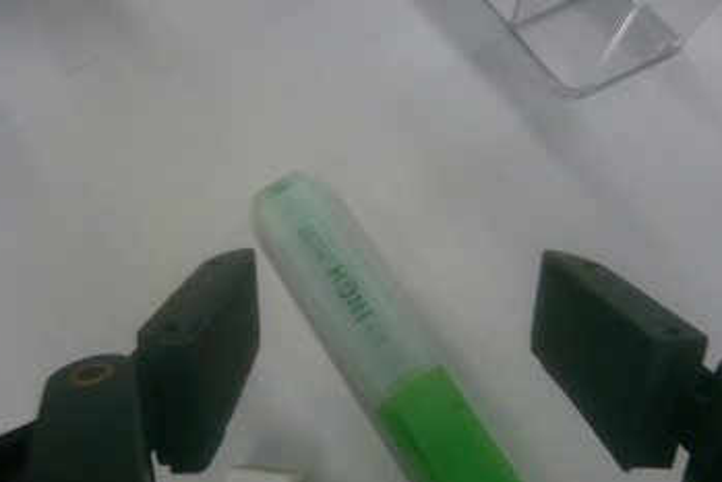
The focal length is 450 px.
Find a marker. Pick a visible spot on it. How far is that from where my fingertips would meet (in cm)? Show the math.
Where the fingertips would meet: pixel (390, 283), depth ≈ 11.2 cm
Marker: pixel (367, 321), depth ≈ 13.5 cm
Ahead = object depth - fingertip depth = 13.5 - 11.2 = 2.3 cm
Right of the fingertips ≈ -0.5 cm
Down from the fingertips ≈ 1.3 cm
Straight-line distance = √(ahead² + right² + down²) = √(2.3² + (-0.5)² + 1.3²) = 2.7 cm
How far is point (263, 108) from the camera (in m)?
0.182
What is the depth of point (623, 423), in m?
0.072
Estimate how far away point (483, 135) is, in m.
0.173
